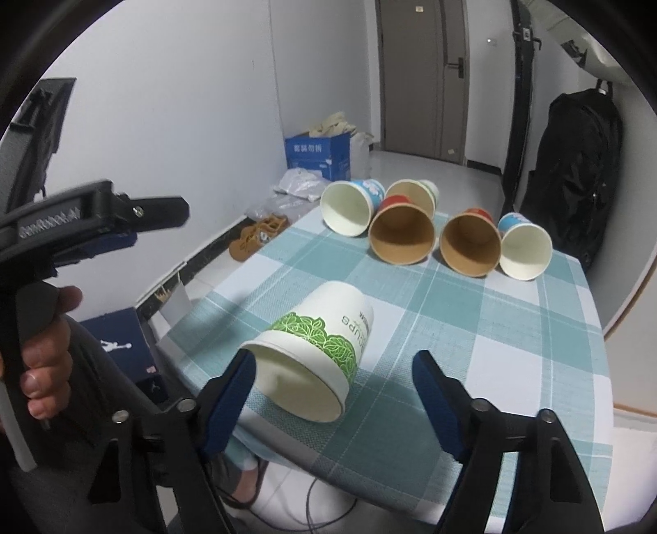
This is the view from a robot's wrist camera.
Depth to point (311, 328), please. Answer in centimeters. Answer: about 13.5 cm
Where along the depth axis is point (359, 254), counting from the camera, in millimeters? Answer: about 291 mm
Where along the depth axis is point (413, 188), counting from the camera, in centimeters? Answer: about 29.8 cm
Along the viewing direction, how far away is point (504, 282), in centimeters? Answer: about 24.4 cm
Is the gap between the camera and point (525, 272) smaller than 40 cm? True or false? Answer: true
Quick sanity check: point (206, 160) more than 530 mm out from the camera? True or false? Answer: true
